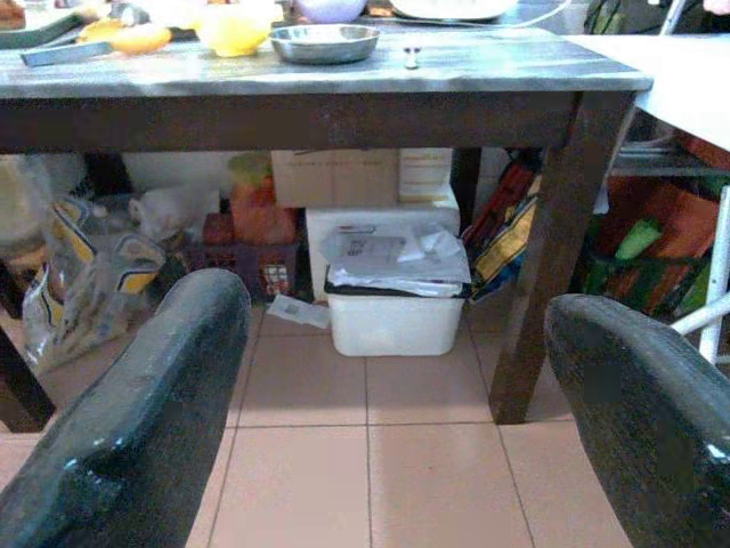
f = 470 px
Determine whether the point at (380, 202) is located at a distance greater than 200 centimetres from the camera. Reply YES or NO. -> NO
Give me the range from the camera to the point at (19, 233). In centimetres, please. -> Maybe 120 centimetres.
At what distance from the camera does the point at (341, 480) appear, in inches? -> 35 inches.
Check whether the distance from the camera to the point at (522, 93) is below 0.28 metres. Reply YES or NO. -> NO
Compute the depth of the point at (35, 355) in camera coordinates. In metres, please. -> Approximately 1.11 metres.
